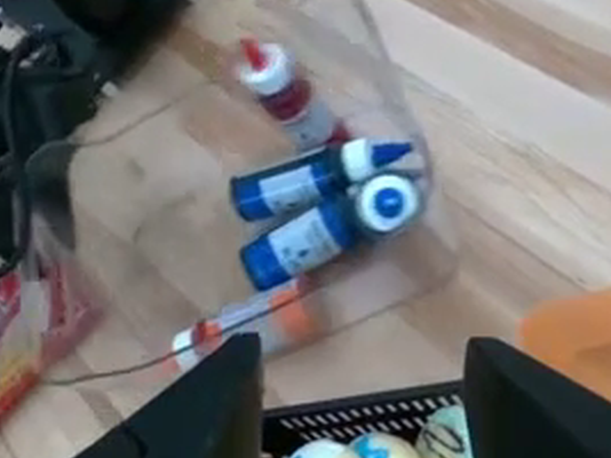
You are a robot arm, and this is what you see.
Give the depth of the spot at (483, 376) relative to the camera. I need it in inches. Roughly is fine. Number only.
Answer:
4
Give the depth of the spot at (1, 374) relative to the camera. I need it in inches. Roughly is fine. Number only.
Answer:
22
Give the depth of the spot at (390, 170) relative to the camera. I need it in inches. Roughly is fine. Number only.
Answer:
18
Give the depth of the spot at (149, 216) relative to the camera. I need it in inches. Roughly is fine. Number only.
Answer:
23
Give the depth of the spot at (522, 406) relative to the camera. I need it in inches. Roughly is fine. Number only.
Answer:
3
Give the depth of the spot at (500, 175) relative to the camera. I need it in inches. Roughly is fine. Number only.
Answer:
18
